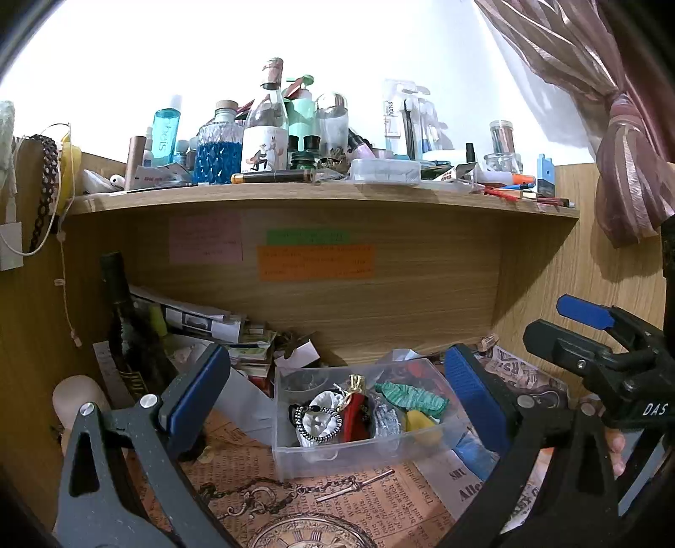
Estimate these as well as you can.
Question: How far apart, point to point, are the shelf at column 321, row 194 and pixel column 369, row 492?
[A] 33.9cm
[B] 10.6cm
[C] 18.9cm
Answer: [A] 33.9cm

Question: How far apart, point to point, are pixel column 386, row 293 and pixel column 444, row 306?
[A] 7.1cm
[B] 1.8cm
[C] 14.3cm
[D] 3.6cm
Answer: [C] 14.3cm

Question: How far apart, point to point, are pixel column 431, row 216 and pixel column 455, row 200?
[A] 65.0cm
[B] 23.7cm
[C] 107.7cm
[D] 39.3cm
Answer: [B] 23.7cm

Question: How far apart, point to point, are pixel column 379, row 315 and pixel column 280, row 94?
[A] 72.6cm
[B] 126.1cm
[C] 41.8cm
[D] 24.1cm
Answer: [C] 41.8cm

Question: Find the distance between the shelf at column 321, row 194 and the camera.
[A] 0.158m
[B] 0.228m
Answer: [B] 0.228m

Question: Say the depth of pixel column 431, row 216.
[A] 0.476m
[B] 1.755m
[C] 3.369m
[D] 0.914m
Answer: [A] 0.476m

